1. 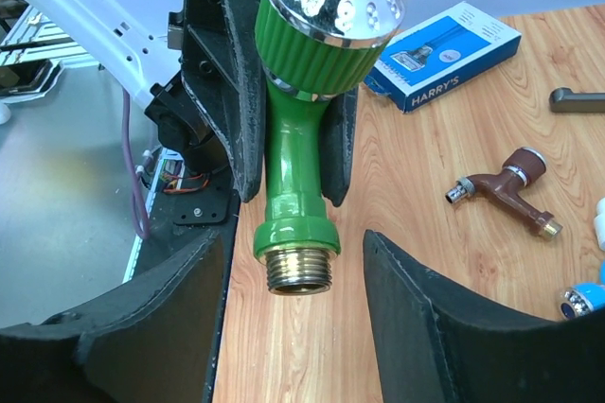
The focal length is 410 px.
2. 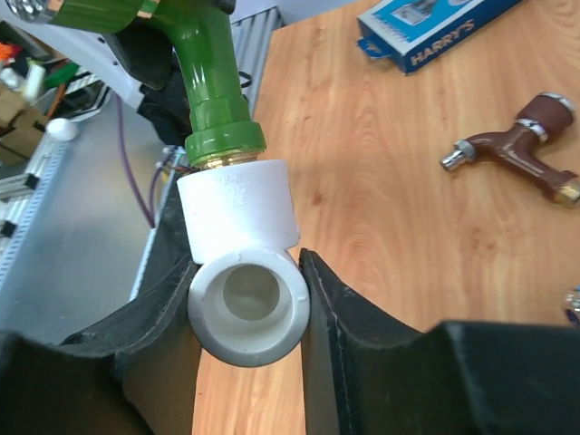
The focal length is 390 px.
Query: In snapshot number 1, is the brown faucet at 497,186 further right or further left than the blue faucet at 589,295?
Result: Left.
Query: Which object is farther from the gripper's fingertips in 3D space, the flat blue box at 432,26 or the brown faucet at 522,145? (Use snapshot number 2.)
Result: The flat blue box.
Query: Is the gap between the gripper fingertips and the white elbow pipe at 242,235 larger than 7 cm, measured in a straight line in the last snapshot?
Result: No.
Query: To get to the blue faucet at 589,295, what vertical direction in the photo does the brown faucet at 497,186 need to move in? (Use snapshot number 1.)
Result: Down.
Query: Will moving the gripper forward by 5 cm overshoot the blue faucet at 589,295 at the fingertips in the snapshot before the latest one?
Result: No.
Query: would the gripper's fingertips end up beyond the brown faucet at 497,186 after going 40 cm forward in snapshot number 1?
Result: Yes.
